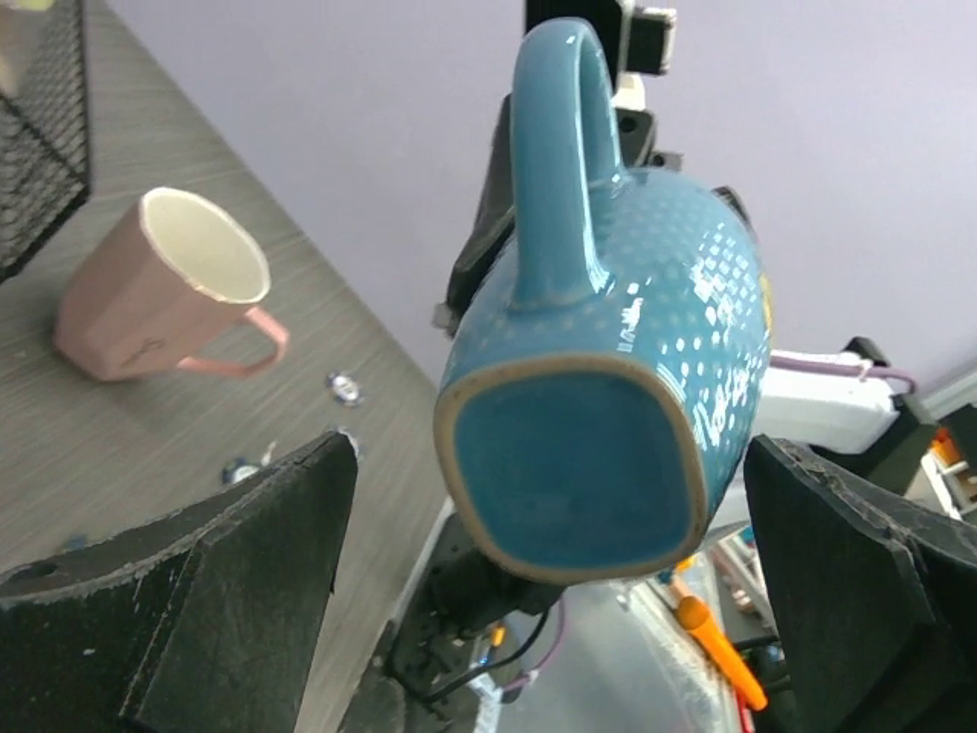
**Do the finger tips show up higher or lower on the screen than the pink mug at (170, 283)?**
In the image, the finger tips appear lower than the pink mug at (170, 283).

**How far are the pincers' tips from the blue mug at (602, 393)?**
The gap between the jaw tips and the blue mug at (602, 393) is about 43 millimeters.

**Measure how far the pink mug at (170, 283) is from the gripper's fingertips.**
From the fingertips, the distance to the pink mug at (170, 283) comes to 312 millimeters.

